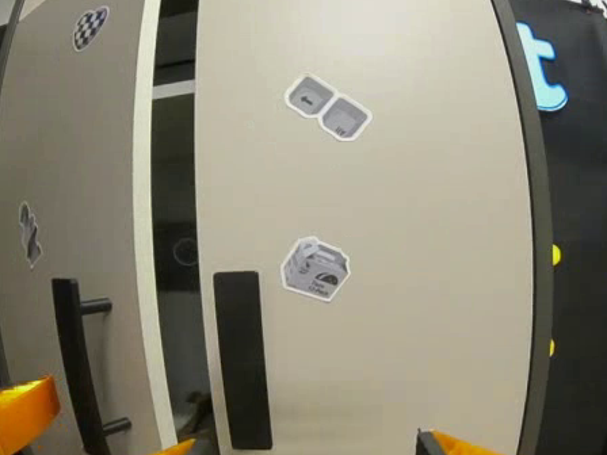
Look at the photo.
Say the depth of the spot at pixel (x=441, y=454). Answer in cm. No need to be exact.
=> Roughly 11 centimeters.
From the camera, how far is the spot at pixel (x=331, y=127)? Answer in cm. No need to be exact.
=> Around 31 centimeters.
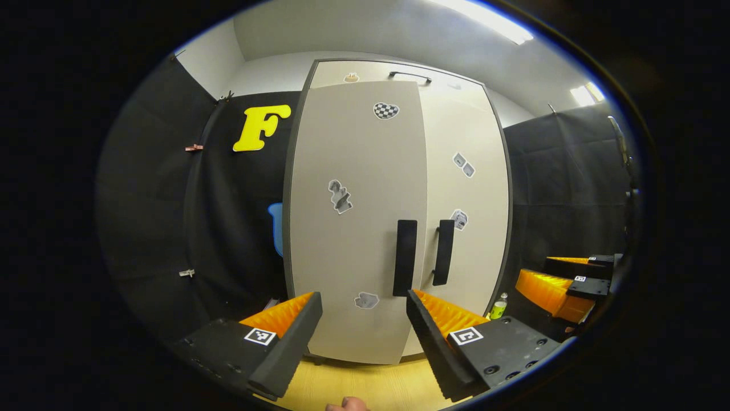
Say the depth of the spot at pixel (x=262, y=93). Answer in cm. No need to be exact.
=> Roughly 78 centimeters.
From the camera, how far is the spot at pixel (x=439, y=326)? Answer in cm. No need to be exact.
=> Around 8 centimeters.
